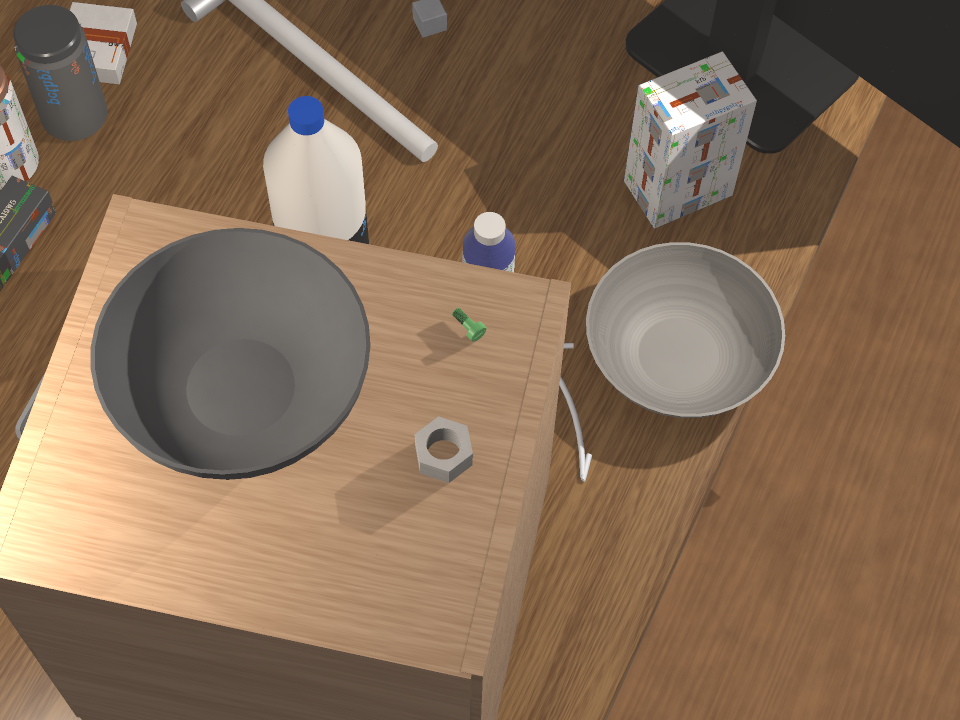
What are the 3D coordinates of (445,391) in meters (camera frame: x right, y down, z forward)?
(-0.026, 0.023, 1.276)

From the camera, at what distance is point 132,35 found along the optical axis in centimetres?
188.9

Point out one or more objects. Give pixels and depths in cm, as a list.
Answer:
- bolt (470,325): 129.0 cm
- bowl (685,329): 172.6 cm

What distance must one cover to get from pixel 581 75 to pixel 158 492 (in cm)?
83.1

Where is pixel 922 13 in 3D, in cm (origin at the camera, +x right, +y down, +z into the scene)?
(41.7, -32.6, 162.2)

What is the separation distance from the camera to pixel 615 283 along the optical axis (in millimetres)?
1705

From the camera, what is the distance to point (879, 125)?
2686 millimetres

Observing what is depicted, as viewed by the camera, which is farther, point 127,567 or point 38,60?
point 38,60

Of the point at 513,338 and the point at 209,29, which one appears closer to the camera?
the point at 513,338

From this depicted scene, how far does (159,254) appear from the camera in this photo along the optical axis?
4.108ft

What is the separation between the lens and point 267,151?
5.044 feet

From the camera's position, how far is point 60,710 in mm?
1542

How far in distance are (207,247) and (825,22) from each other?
2.509 ft

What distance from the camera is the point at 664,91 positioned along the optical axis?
166.1 cm

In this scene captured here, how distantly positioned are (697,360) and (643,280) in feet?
0.317

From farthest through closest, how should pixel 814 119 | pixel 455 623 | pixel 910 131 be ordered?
pixel 910 131
pixel 814 119
pixel 455 623

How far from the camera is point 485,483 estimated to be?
1242mm

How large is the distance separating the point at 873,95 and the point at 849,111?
0.035 meters
